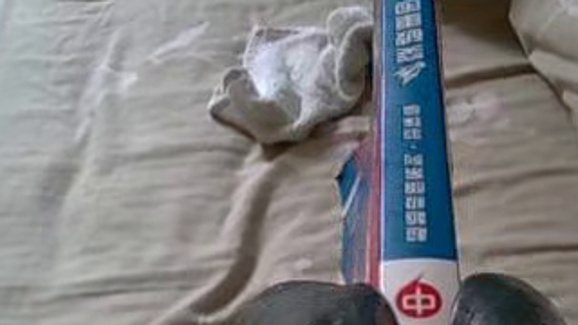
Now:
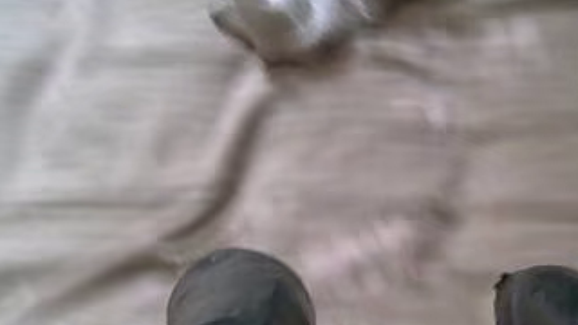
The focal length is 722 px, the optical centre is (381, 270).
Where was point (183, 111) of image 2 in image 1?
[196, 194]
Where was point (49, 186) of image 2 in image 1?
[87, 270]
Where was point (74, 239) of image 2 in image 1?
[117, 313]
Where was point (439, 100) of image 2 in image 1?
hidden
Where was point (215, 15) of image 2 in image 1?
[214, 108]
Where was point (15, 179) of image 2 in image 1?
[57, 267]
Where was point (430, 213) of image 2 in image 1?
hidden
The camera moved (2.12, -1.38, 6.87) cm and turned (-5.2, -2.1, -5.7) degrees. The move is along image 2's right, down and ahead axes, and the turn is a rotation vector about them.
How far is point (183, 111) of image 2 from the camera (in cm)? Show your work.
Match in image 1: (196, 194)
Lens distortion: small
Corrected for the turn = (196, 194) rotated by (5.2, 2.1, 5.7) degrees = (233, 111)
Shift in x = 233 − 183 = 50 px
Pixels from centre = 233 − 381 = -148 px
Depth = (focal length × move right − pixels from centre × move ahead) ÷ shift = (722 × 2.12 − (-148) × 6.87) ÷ 50 = (1530.64 − (-1016.76)) ÷ 50 = 2547.4 ÷ 50 = 50.9 cm
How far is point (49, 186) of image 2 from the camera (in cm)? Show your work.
Match in image 1: (87, 270)
Lens distortion: small
Corrected for the turn = (87, 270) rotated by (5.2, 2.1, 5.7) degrees = (120, 177)
Shift in x = 120 − 49 = 71 px
Pixels from centre = 120 − 381 = -261 px
Depth = (focal length × move right − pixels from centre × move ahead) ÷ shift = (722 × 2.12 − (-261) × 6.87) ÷ 71 = (1530.64 − (-1793.07)) ÷ 71 = 3323.71 ÷ 71 = 46.8 cm
